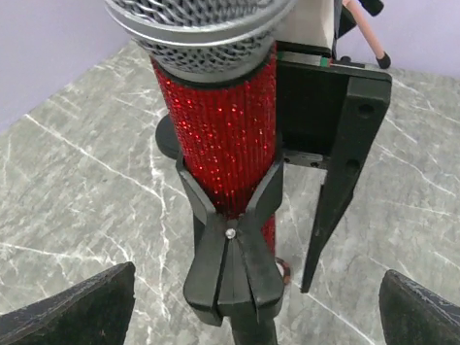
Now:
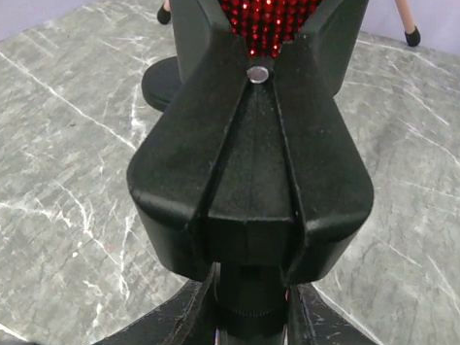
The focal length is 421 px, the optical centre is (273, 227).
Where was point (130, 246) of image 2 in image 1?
[166, 279]
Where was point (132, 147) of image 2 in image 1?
[155, 194]
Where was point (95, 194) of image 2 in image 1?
[132, 239]
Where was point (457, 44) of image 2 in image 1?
[424, 61]
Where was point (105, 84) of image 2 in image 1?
[125, 139]
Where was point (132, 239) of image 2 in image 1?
[166, 273]
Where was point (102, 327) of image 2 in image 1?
[154, 344]
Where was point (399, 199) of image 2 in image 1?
[375, 216]
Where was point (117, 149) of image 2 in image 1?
[144, 197]
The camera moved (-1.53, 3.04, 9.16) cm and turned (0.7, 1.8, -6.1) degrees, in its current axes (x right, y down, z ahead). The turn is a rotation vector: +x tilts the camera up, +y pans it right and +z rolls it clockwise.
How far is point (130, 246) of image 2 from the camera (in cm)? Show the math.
In image 1: (166, 279)
Lens distortion: small
Corrected for the turn = (166, 279) rotated by (-0.7, -1.8, 6.1) degrees = (146, 272)
Shift in y = 272 − 246 = 26 px
Pixels from centre = 272 − 227 = 45 px
Depth = (focal length × move down − pixels from centre × move ahead) / shift = (421 × 3.04 − 45 × 9.16) / 26 = (1279.84 − 412.2) / 26 = 867.64 / 26 = 33.4 cm
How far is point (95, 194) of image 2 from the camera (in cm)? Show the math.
In image 1: (132, 239)
Lens distortion: small
Corrected for the turn = (132, 239) rotated by (-0.7, -1.8, 6.1) degrees = (116, 228)
Shift in y = 228 − 194 = 34 px
Pixels from centre = 228 − 227 = 1 px
Depth = (focal length × move down − pixels from centre × move ahead) / shift = (421 × 3.04 − 1 × 9.16) / 34 = (1279.84 − 9.16) / 34 = 1270.68 / 34 = 37.4 cm
